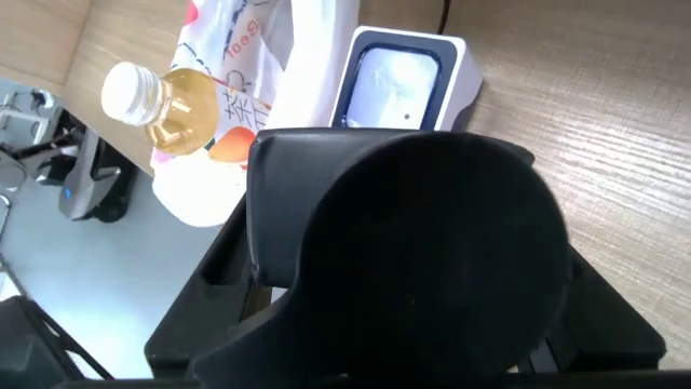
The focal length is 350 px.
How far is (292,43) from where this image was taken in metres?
0.387

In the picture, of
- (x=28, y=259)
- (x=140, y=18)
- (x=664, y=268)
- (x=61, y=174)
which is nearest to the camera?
(x=664, y=268)

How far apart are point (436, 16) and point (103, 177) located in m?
1.771

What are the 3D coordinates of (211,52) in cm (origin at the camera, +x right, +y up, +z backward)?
(-13.5, 14.1, -35.4)

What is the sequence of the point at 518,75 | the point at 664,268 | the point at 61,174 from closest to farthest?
the point at 664,268 < the point at 518,75 < the point at 61,174

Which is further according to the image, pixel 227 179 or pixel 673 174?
pixel 227 179

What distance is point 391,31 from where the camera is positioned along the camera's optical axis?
0.281 m

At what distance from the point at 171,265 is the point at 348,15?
1.563 metres

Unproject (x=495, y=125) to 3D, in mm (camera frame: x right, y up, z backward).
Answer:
(131, 58, -307)

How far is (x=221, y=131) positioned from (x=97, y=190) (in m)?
1.724

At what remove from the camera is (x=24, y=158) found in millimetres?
1579

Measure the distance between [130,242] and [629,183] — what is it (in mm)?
1963

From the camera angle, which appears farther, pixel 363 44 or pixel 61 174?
pixel 61 174

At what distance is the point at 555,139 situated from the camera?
0.284 meters

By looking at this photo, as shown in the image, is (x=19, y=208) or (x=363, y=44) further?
(x=19, y=208)

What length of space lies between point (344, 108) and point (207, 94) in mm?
106

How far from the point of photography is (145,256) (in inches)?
65.45

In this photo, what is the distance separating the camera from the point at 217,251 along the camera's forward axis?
0.285 feet

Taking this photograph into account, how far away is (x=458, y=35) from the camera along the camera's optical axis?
13.18 inches

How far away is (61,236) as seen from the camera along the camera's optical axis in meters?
2.046

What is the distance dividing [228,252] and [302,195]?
33mm

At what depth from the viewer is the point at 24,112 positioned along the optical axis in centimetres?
211.7

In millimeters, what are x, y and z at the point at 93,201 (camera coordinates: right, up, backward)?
(-1175, -43, -1632)
